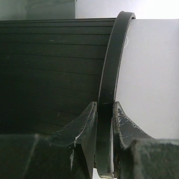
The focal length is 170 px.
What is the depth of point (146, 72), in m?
0.157
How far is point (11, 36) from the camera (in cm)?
20.2
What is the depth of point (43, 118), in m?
0.168
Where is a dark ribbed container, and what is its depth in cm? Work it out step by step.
Pixel: (38, 70)
Edge pixels: (44, 20), (44, 134)
Span in the image = 134 - 20 = 114 px
Real span ≈ 12.8 cm
Distance from the camera = focal length · real span / span in the image = 170 · 12.8 / 114 = 19.1 cm
